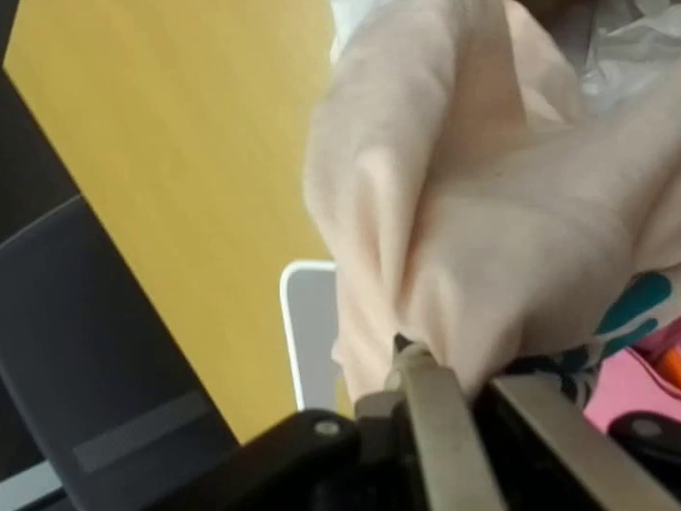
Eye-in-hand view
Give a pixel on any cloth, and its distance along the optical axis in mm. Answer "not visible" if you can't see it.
[537, 212], 159 millimetres
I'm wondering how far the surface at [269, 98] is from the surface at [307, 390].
297 millimetres
